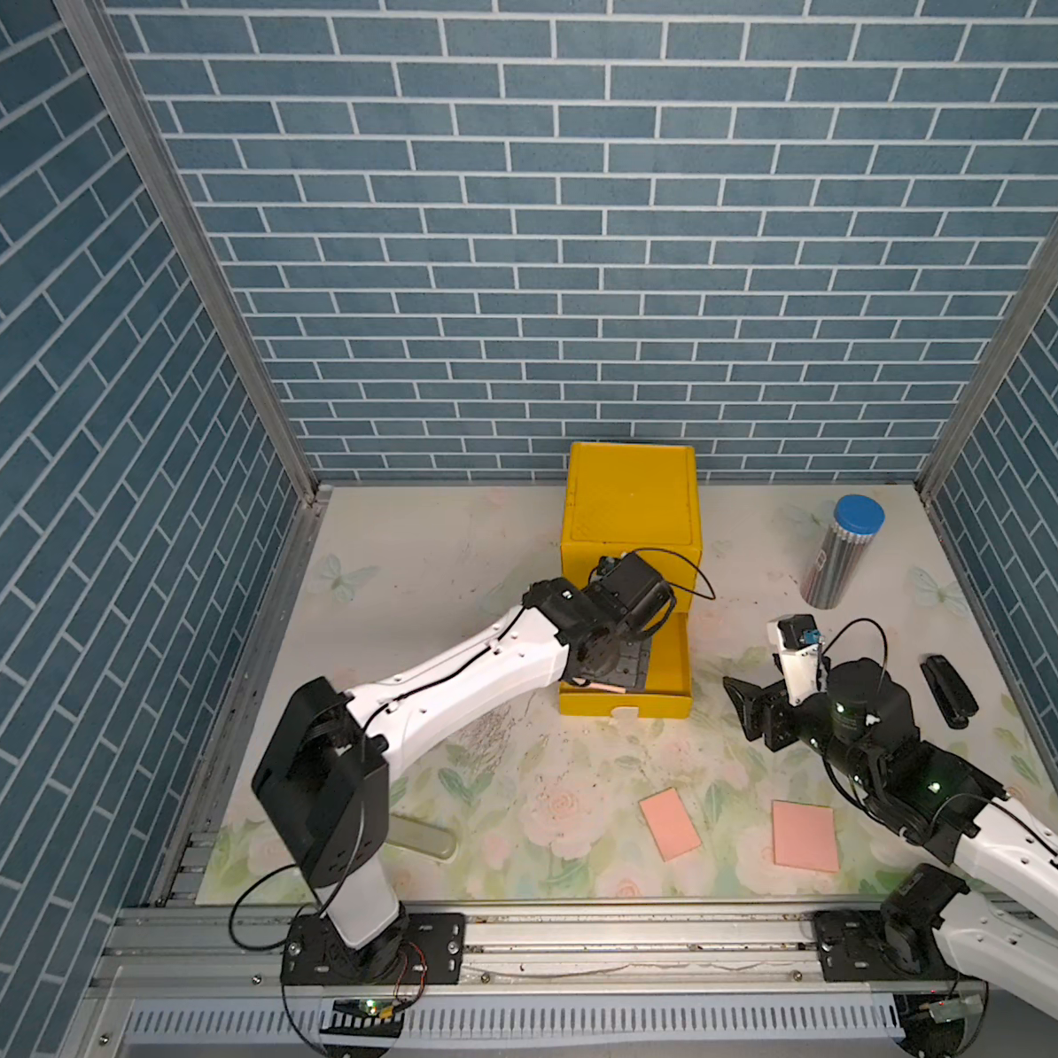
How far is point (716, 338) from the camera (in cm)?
103.9
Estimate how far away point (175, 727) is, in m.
0.879
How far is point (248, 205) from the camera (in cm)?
87.7
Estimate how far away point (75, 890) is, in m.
0.713
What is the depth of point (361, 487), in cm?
126.2
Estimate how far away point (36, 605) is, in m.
0.659
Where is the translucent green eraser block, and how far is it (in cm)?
(438, 842), 80.0 cm
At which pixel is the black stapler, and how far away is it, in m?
(956, 703), 0.925 m
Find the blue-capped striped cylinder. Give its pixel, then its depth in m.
(835, 564), 0.982 m
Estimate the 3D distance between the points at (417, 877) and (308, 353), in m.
0.793
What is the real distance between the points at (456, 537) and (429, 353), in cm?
31.7
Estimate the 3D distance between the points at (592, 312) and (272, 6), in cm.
51.0
